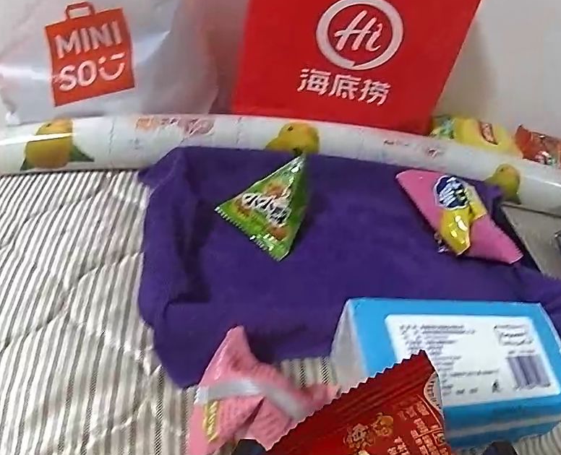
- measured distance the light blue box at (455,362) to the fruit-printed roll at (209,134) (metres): 0.30
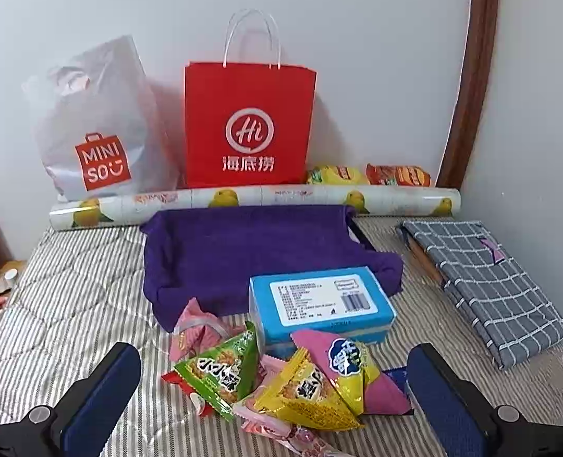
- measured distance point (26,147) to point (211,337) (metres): 0.64
